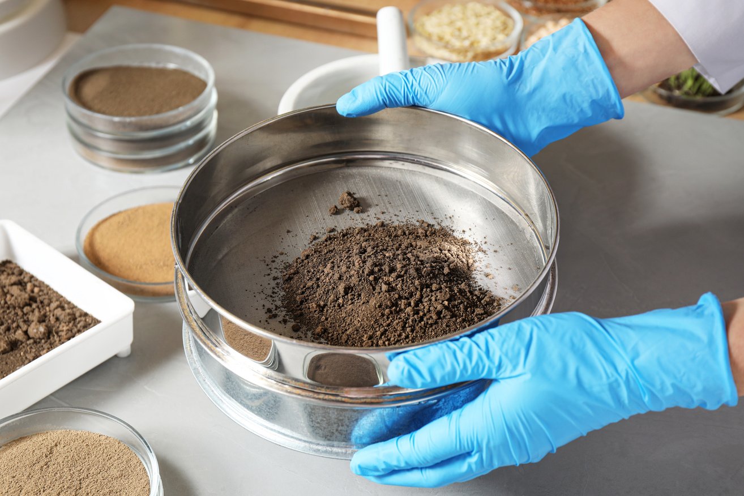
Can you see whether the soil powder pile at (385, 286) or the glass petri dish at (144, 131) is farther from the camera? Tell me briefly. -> The glass petri dish.
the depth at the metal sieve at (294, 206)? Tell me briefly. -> 57.4 cm from the camera.
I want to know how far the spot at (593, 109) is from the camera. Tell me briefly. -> It's about 59.8 cm away.
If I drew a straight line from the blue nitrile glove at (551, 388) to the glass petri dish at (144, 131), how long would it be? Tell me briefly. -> About 33.1 cm apart.
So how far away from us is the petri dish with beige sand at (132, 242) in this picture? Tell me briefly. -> That's 61.5 cm.
